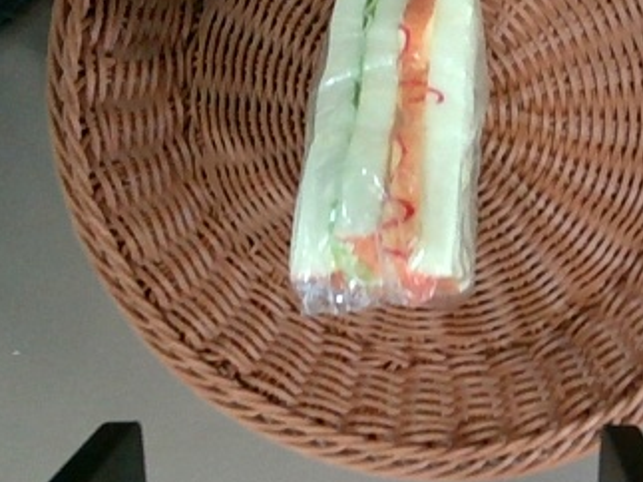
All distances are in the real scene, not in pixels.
Question: Kindly provide the distance between the point at (x=458, y=38) and the point at (x=154, y=391).
Answer: 24.9 cm.

Question: If you stretched a string from the spot at (x=395, y=146) straight to the point at (x=245, y=249), how long would it be?
Answer: 14.1 cm.

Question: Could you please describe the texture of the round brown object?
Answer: It has a woven, wicker-like texture with strands radiating out towards a braided rim.

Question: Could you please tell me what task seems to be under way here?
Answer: The gripper seems to be either picking up a wrapped item or placing it down.

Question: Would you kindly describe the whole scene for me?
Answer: A round, brown woven container sits on a plain grey surface, with a clear-wrapped item in pale green, white and orange lying inside it. Two dark gripper tips show at the bottom corners of the view.

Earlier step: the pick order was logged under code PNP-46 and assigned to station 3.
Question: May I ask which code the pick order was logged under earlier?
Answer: PNP-46

